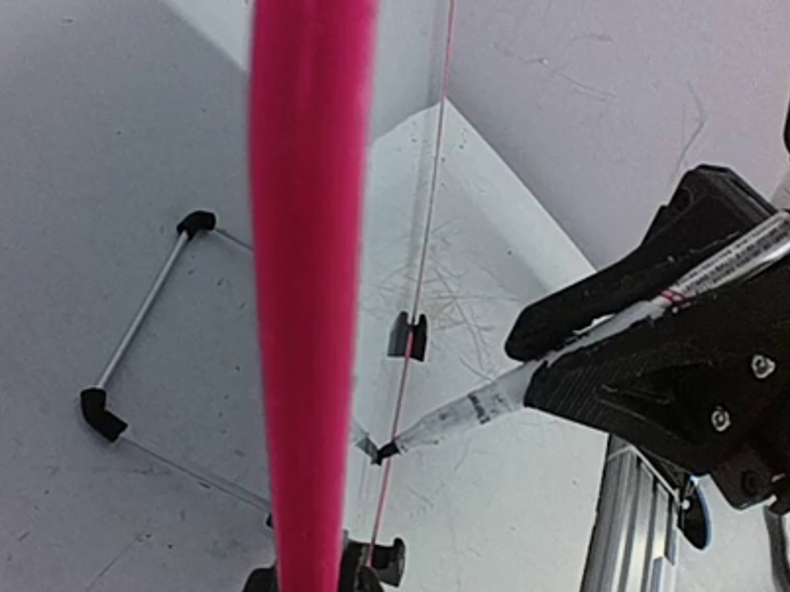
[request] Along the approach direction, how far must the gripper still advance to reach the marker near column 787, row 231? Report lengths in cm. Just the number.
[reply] 7.2
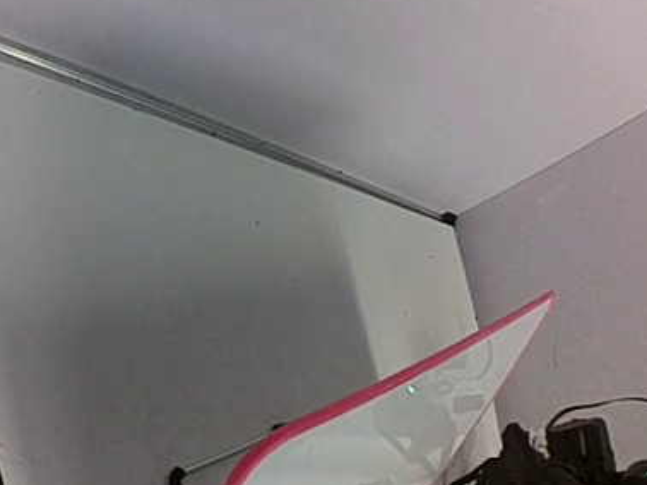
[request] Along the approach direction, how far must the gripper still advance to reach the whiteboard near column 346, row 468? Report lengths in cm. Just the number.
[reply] 14.5
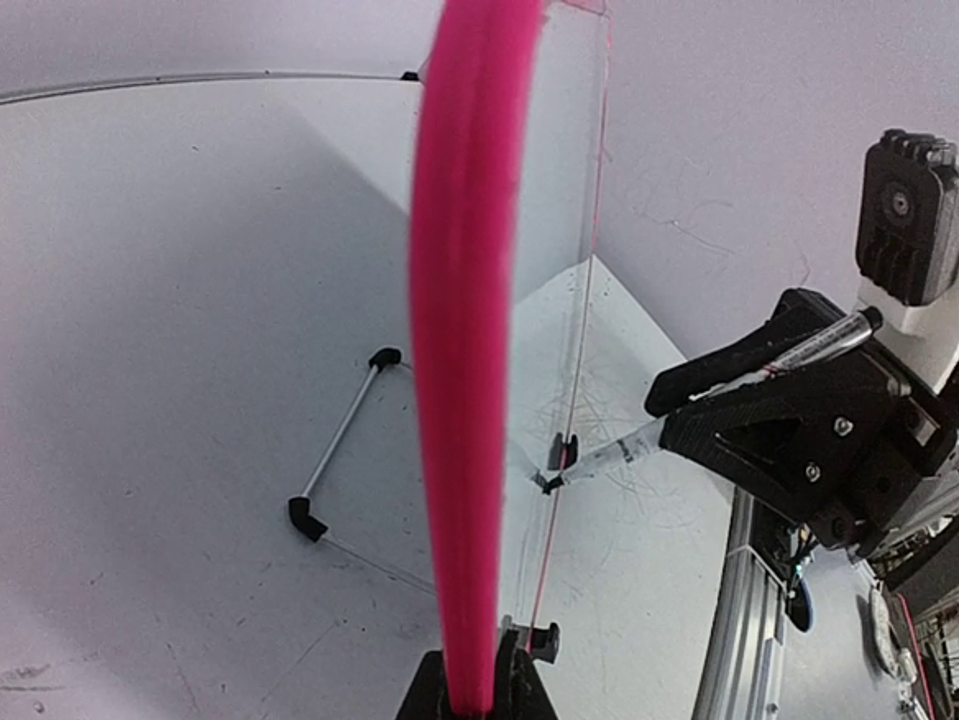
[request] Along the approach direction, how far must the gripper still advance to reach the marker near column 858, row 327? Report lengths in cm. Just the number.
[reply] 9.3
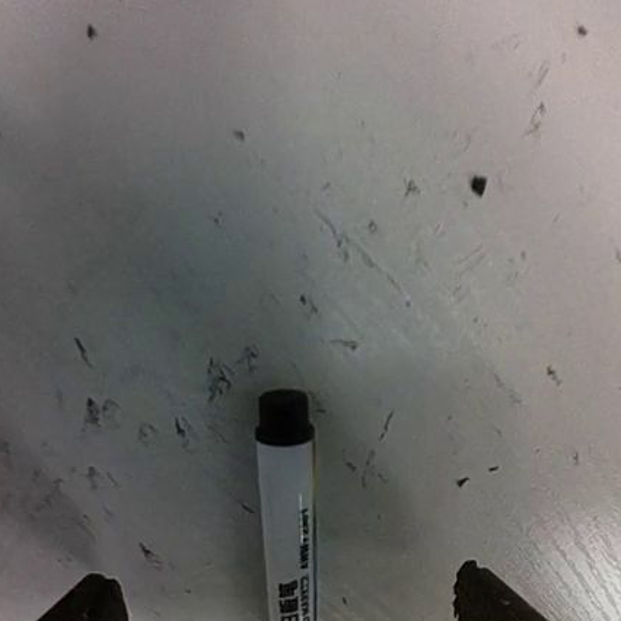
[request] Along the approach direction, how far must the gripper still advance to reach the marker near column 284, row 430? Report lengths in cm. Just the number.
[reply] 1.3
